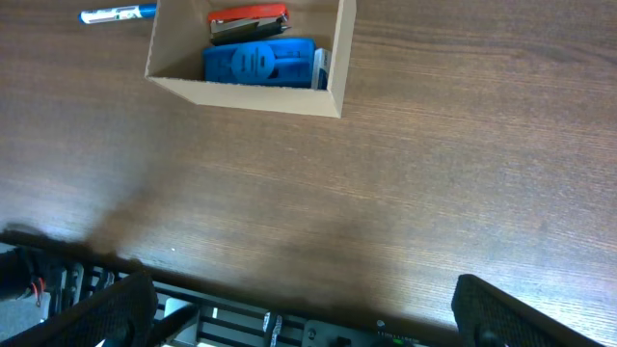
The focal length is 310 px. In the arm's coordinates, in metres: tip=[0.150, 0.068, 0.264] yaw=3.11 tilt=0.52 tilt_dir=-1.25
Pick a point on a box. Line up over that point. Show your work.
Box: at (322, 18)
Going straight down, the gripper lands at: (352, 215)
Offset right in the picture ≈ -0.036 m
Offset up in the picture ≈ 0.241 m
Picture right, in the arm's axes = (cos(yaw), sin(yaw)) = (cos(3.11), sin(3.11)) = (-1.000, 0.032)
Picture up, in the arm's axes = (-sin(yaw), cos(yaw)) = (-0.032, -1.000)
Move = offset right * picture right + offset up * picture up = -0.036 * (-1.000, 0.032) + 0.241 * (-0.032, -1.000) = (0.028, -0.242) m
Goal = tip + move = (0.150, 0.068) + (0.028, -0.242) = (0.178, -0.174) m
Distance to move = sqrt(0.028^2 + (-0.242)^2) = 0.244 m
Lined up before moving (within 0.02 m)? 0.244 >= 0.02, so no
